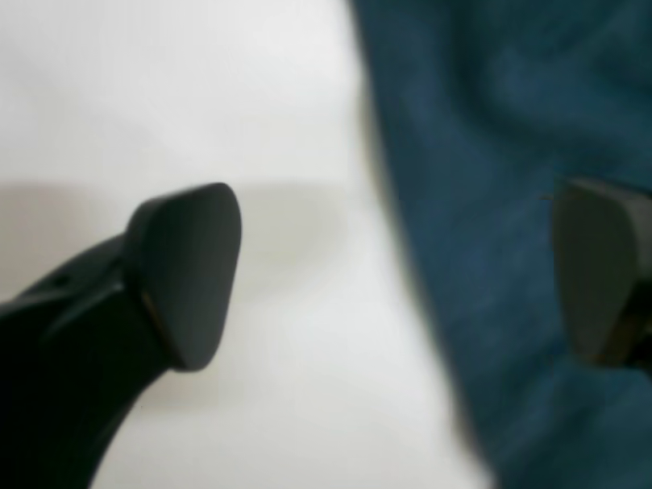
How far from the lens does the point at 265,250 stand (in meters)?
0.18

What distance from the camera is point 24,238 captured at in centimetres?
21.1

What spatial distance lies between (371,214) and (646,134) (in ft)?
0.36

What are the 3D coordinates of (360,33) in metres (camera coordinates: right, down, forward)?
(0.014, -0.081, 0.166)

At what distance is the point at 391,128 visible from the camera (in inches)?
6.59

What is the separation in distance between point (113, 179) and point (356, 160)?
0.334 ft

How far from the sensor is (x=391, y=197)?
17.0 centimetres

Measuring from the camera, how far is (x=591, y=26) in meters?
0.14

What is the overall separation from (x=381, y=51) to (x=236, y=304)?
0.382 feet

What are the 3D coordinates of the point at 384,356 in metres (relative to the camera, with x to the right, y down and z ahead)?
(0.024, 0.045, 0.177)

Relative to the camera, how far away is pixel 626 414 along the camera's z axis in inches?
6.07

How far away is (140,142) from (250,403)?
0.382 feet

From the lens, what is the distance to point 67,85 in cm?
19.9

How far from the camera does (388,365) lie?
177mm

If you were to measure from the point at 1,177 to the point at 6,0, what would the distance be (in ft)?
0.24

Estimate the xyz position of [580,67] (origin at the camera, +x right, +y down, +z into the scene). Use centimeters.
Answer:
(9.4, -6.6, 14.8)

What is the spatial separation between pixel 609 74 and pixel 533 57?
0.03m

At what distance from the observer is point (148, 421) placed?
205 millimetres
